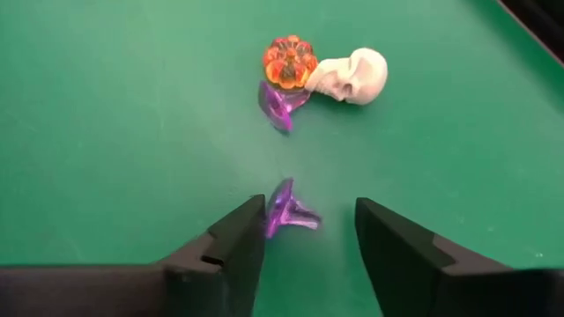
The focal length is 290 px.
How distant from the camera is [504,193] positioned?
0.117 metres

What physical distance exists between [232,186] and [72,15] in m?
0.115

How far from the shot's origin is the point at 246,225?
79 mm

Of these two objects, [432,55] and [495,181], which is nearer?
[495,181]

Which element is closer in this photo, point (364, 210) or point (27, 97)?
point (364, 210)

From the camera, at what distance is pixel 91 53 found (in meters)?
0.131

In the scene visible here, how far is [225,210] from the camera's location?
114mm

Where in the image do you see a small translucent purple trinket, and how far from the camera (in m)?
(288,211), 0.114 m

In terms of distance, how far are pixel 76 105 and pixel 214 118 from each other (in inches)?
2.38

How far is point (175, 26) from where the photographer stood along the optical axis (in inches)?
5.40

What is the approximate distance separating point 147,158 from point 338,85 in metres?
0.085

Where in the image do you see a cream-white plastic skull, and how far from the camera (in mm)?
[354,76], 116 mm

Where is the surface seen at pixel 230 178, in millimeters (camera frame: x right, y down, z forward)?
(-23, 8, 118)

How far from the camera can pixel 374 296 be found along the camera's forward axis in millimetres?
105

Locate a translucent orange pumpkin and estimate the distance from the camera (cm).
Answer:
(290, 59), 12.6 cm

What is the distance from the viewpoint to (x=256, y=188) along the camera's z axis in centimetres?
11.7

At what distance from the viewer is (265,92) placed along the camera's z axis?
0.422 ft

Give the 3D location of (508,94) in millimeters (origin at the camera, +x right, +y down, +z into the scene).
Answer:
(104, -30, 133)

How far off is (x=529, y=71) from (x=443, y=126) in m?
0.056

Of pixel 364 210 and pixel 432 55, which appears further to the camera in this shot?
pixel 432 55
